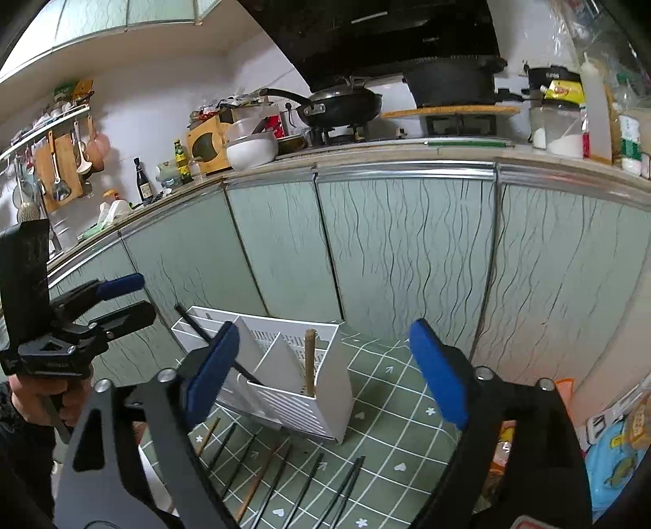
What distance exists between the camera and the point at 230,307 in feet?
3.30

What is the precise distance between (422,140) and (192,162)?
45.72 inches

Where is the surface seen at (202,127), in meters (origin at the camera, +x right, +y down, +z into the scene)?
(-0.624, -0.687, 1.057)

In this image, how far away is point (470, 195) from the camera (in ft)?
1.39

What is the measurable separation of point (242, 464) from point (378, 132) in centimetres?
119.1

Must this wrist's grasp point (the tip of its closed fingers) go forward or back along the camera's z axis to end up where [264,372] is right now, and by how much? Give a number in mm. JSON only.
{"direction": "forward", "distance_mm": 137}

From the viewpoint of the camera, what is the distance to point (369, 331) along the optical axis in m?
0.81

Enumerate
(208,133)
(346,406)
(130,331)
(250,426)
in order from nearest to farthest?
1. (130,331)
2. (346,406)
3. (250,426)
4. (208,133)

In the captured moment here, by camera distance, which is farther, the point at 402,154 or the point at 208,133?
the point at 208,133

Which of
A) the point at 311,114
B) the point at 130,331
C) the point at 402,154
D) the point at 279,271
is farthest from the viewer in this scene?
the point at 279,271

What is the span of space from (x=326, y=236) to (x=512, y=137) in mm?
791

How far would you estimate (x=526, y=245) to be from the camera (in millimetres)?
377

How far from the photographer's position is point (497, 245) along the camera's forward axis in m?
0.42

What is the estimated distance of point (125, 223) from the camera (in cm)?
60.9

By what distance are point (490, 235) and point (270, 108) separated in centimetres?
118.7

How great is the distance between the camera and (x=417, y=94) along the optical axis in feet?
1.95

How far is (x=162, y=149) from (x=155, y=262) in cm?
79.2

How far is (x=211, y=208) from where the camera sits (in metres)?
0.87

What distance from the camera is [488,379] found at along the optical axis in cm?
6.6

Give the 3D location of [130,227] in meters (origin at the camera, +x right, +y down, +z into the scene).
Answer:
(-0.619, -0.105, 0.628)

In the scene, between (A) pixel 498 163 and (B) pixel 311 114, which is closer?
(A) pixel 498 163

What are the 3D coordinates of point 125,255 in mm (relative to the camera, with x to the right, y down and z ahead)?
(-636, -15, 625)

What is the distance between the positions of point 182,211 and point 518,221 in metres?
0.97

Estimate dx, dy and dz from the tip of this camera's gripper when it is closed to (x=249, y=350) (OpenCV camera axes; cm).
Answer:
(-10.4, 9.0, 19.4)

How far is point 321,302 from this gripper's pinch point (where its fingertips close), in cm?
75.6

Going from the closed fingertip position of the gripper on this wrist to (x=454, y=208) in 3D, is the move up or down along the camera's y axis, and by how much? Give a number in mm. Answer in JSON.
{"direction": "up", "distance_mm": 144}

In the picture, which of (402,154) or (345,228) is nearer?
(402,154)
